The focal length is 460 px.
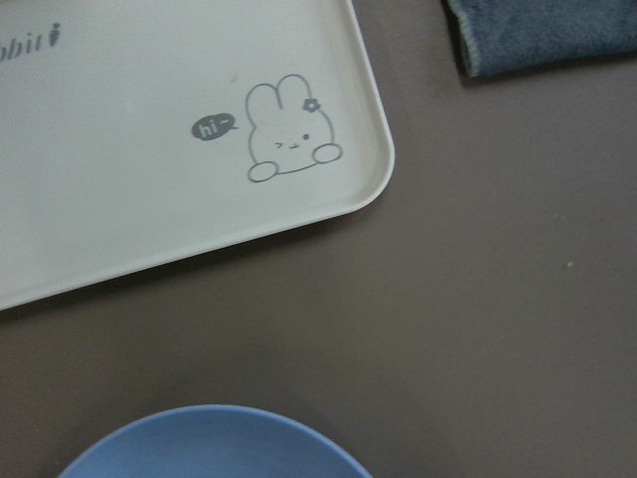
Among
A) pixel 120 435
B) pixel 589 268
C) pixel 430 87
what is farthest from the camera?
pixel 430 87

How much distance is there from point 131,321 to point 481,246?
0.22 meters

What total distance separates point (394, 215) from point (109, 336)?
0.626 feet

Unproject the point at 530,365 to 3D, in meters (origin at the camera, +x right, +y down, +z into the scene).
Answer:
(0.121, 0.074, 0.265)

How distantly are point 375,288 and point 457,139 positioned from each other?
0.10 meters

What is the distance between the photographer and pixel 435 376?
268 millimetres

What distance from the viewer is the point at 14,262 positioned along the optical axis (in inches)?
11.55

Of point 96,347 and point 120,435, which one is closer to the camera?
point 120,435

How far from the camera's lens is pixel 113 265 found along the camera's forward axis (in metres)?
0.29

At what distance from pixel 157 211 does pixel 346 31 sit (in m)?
0.17

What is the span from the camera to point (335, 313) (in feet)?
0.91

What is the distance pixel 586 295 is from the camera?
268 mm

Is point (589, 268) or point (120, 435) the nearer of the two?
point (120, 435)

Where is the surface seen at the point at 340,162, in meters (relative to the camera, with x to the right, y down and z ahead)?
(0.013, -0.046, 0.286)

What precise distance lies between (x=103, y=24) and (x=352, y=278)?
0.785 feet

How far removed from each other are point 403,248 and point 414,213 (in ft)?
0.07

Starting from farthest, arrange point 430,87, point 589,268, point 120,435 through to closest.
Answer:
point 430,87
point 589,268
point 120,435

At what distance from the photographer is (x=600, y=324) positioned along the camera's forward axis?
26.5cm

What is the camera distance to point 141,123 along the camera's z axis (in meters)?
0.30

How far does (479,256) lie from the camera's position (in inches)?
10.83

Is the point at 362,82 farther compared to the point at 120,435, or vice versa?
the point at 362,82

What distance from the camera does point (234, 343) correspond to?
279 millimetres

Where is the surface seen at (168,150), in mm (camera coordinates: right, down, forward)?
(-98, -56, 297)
